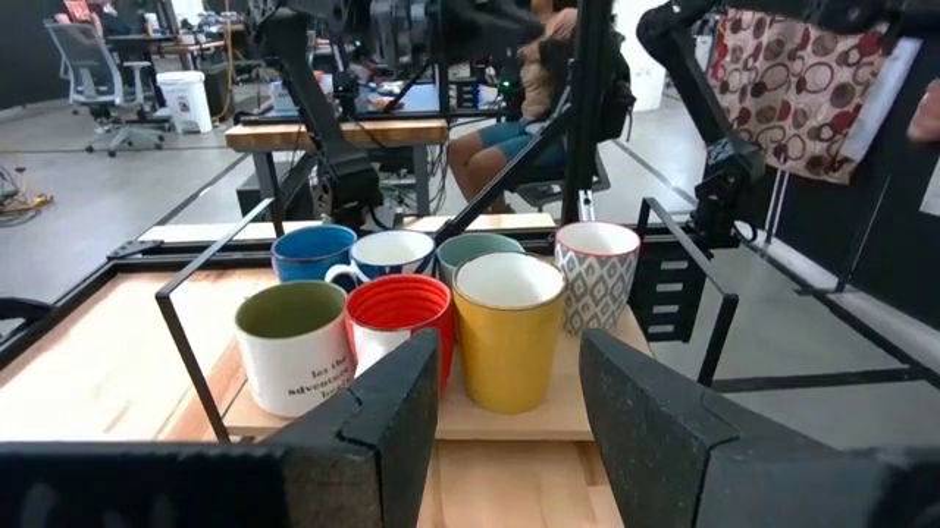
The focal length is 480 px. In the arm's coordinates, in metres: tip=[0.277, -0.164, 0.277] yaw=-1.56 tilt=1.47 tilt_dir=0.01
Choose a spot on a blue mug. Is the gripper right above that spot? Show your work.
Blue mug: pixel (389, 251)
Spot straight below the gripper: below the image
Offset right in the image ≈ -0.091 m
Offset up in the image ≈ 0.336 m
Image right, in the arm's axes = (cos(yaw), sin(yaw)) = (cos(-1.56), sin(-1.56)) = (0.011, -1.000)
Image up, in the arm's axes = (-sin(yaw), cos(yaw)) = (1.000, 0.011)
Move = offset right × image right + offset up × image up = -0.091 × (0.011, -1.000) + 0.336 × (1.000, 0.011) = (0.335, 0.095) m
Target = tip + move = (0.277, -0.164) + (0.335, 0.095) = (0.612, -0.069) m
Length of the move = √(0.335² + 0.095²) = 0.348 m
Lined up (within 0.02 m)? 0.348 ≥ 0.02, so no
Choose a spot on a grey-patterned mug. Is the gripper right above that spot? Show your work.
Grey-patterned mug: pixel (595, 244)
Spot straight below the gripper: below the image
Offset right in the image ≈ 0.116 m
Offset up in the image ≈ 0.362 m
Image right, in the arm's axes = (cos(yaw), sin(yaw)) = (cos(-1.56), sin(-1.56)) = (0.011, -1.000)
Image up, in the arm's axes = (-sin(yaw), cos(yaw)) = (1.000, 0.011)
Move = offset right × image right + offset up × image up = 0.116 × (0.011, -1.000) + 0.362 × (1.000, 0.011) = (0.363, -0.112) m
Target = tip + move = (0.277, -0.164) + (0.363, -0.112) = (0.640, -0.276) m
Length of the move = √(0.363² + (-0.112)²) = 0.380 m
Lined up (within 0.02 m)? 0.380 ≥ 0.02, so no
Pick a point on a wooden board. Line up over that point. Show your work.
Wooden board: pixel (555, 423)
Spot straight below the gripper: below the image
Offset right in the image ≈ 0.062 m
Offset up in the image ≈ 0.222 m
Image right, in the arm's axes = (cos(yaw), sin(yaw)) = (cos(-1.56), sin(-1.56)) = (0.011, -1.000)
Image up, in the arm's axes = (-sin(yaw), cos(yaw)) = (1.000, 0.011)
Move = offset right × image right + offset up × image up = 0.062 × (0.011, -1.000) + 0.222 × (1.000, 0.011) = (0.223, -0.060) m
Target = tip + move = (0.277, -0.164) + (0.223, -0.060) = (0.500, -0.224) m
Length of the move = √(0.223² + (-0.060)²) = 0.231 m
Lined up already (within 0.02 m)? 0.231 ≥ 0.02, so no
